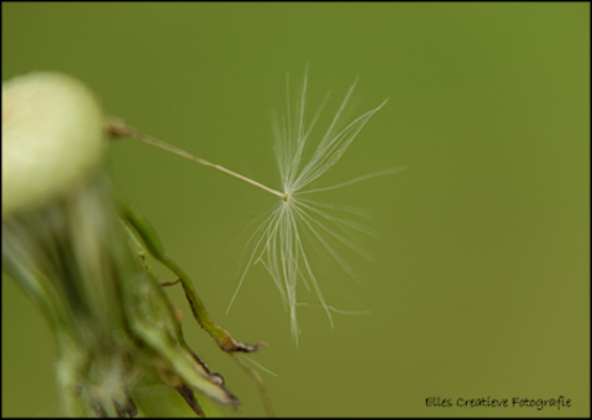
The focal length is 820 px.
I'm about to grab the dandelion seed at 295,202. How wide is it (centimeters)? Approximately 1.2 centimeters
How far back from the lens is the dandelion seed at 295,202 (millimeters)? Approximately 38 millimeters
